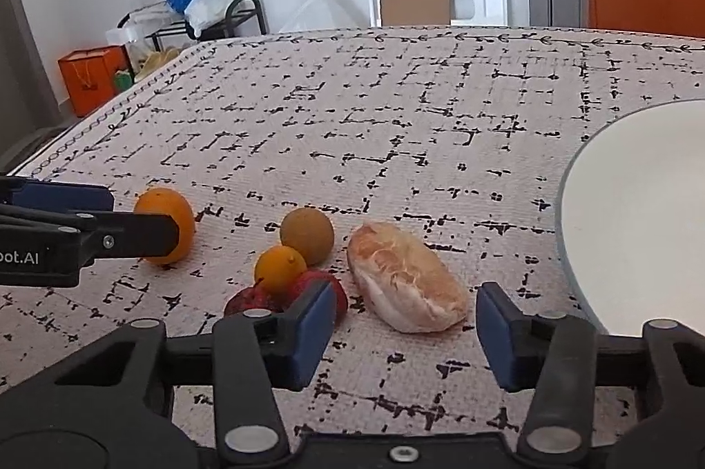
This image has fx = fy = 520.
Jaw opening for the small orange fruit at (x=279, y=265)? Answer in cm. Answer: 2.0 cm.
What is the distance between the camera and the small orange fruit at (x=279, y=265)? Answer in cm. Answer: 20.1 cm.
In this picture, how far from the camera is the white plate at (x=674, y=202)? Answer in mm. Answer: 219 mm.
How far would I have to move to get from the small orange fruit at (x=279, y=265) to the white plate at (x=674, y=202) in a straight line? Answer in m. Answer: 0.180 m.
